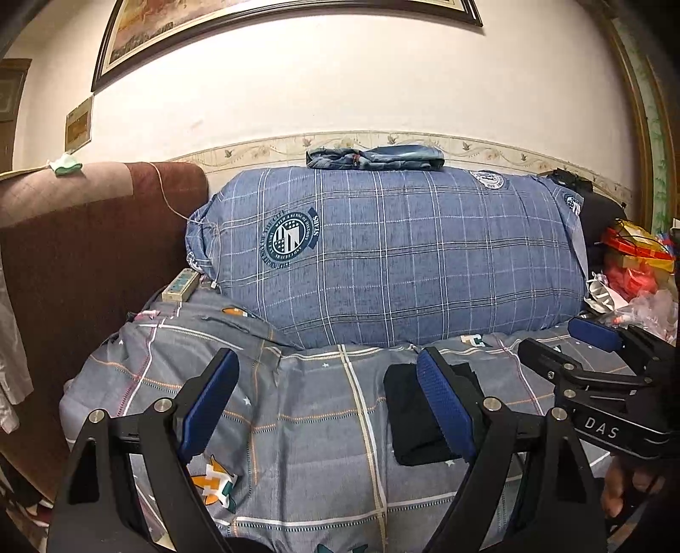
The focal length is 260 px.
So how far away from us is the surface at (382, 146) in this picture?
The camera is 82.0 centimetres from the surface at (382, 146).
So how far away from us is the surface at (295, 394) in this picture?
The camera is 49.1 centimetres from the surface at (295, 394).
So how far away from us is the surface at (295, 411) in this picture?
The camera is 44.7 centimetres from the surface at (295, 411).
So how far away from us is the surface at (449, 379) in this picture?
The camera is 8.5 centimetres from the surface at (449, 379).
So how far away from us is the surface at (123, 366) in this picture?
The camera is 33.5 centimetres from the surface at (123, 366).
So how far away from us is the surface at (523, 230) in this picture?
The camera is 61.6 centimetres from the surface at (523, 230).
